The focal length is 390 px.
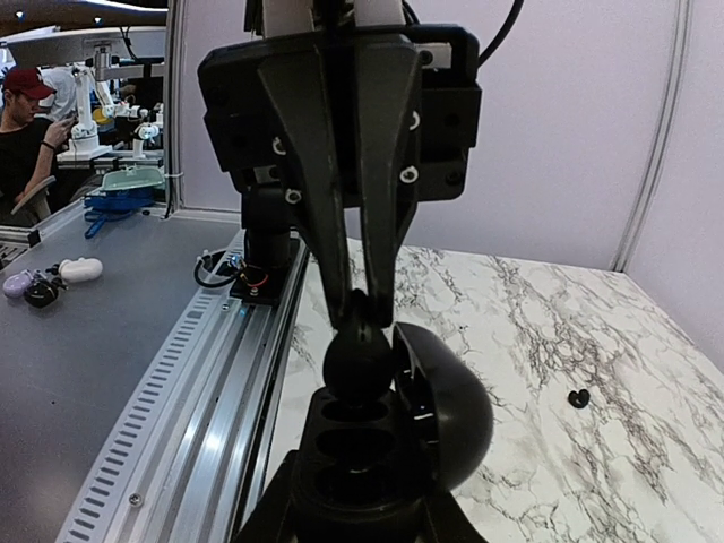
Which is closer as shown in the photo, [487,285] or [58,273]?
[58,273]

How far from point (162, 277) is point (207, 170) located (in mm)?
289

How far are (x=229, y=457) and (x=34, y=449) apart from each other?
0.187 m

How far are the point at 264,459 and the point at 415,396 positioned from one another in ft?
0.860

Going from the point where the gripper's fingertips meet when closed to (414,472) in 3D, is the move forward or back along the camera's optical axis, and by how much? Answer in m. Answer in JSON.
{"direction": "back", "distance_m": 0.024}

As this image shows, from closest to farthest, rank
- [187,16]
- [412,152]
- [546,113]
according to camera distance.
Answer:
[412,152], [187,16], [546,113]

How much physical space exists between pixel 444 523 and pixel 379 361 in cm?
3.8

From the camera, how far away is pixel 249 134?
132 mm

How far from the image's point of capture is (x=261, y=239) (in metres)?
0.526

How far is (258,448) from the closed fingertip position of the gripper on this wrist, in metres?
0.247

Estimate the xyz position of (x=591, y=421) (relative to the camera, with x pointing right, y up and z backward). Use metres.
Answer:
(0.267, -0.171, -0.358)

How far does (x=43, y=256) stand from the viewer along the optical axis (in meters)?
0.519

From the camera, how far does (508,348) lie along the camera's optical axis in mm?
468

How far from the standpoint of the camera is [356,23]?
0.400 ft

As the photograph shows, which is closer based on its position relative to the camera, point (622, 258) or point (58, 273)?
point (58, 273)

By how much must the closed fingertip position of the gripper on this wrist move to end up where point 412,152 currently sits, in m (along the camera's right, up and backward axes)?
(0.019, 0.092, -0.036)

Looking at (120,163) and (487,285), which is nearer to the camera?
(487,285)

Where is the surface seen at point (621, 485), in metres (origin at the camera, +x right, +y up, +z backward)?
(0.264, -0.212, -0.277)

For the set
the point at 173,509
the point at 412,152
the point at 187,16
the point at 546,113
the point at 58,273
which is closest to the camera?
the point at 412,152

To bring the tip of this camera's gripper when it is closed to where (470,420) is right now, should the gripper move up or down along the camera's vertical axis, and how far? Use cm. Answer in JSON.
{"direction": "up", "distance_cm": 2.4}

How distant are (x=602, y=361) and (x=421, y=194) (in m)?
0.466

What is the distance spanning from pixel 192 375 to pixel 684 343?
77.3 cm

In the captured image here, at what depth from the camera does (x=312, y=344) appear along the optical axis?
436 millimetres

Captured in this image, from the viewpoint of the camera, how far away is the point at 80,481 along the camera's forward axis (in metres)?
0.233

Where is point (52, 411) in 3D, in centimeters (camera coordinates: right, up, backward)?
(-29.0, -13.8, -28.3)

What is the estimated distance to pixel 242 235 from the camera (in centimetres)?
67.7

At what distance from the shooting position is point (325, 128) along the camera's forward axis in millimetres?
94
